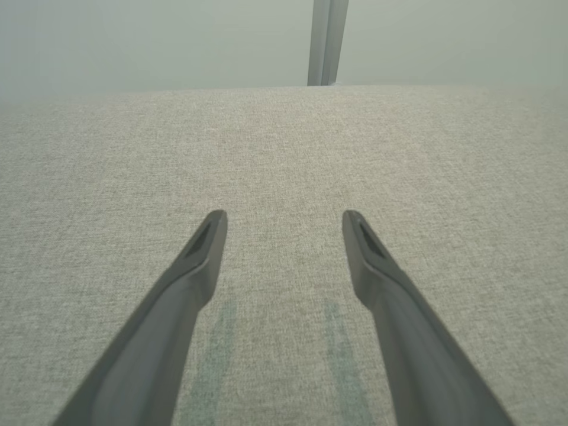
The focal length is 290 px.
### For this image, determine the depth of the pale upright metal post near (326, 41). Round it.
Its depth is about 58 cm.

### Would you say point (365, 164) sits under 11 cm away from the camera?
no

### distance from camera to point (89, 20)? Round it.
47 cm or so.

### How much depth separates point (260, 335) from point (196, 35)? Round it.
It's 40 cm deeper.

